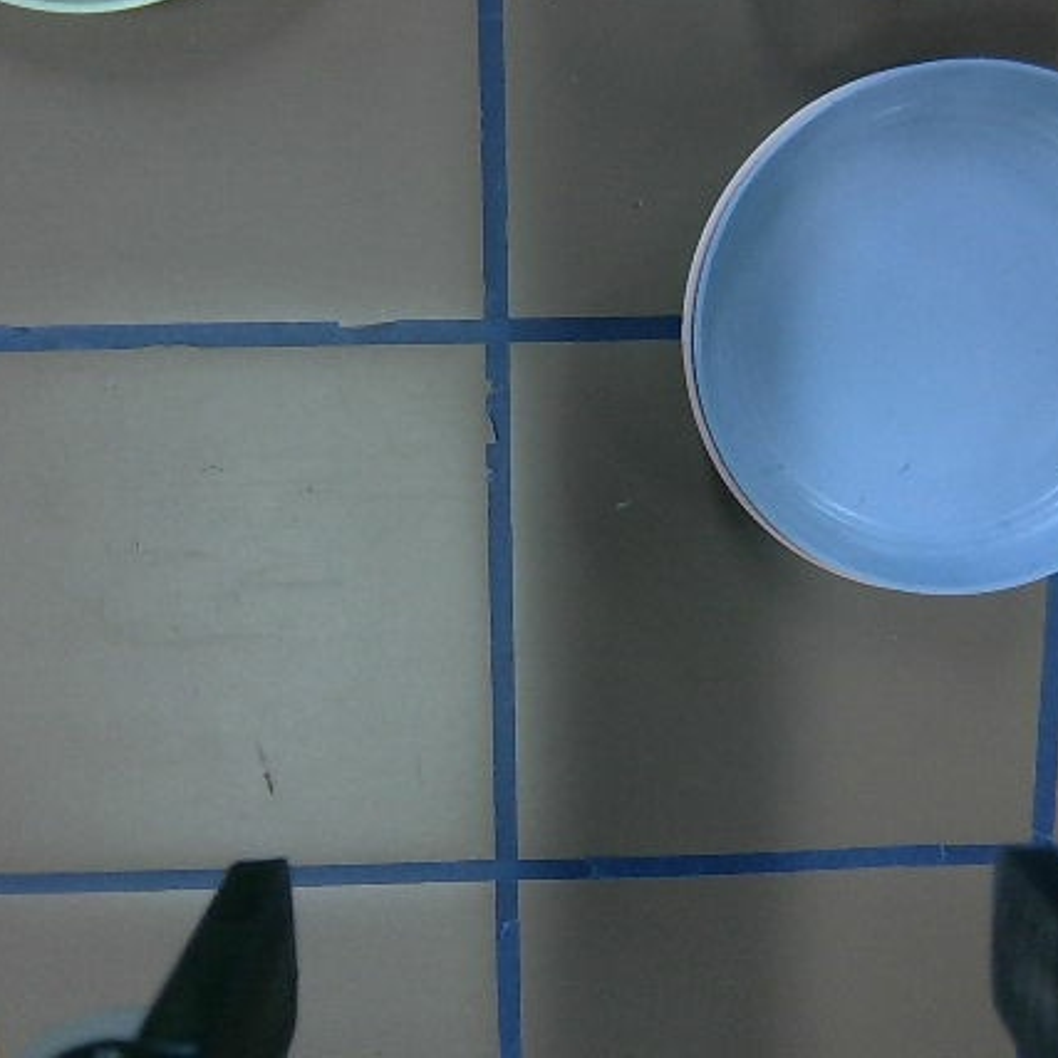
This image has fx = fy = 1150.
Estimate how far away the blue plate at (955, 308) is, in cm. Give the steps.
Actual size ≈ 20.4 cm
Opposite edges: (955, 60), (955, 593)
Size in pixels = 593 - 60 = 533 px
Distance from the camera = focal length * actual size / size in pixels = 1150 * 20.4 / 533 = 44.0 cm
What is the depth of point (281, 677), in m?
0.496
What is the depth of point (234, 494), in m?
0.481
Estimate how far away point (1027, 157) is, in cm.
44.9
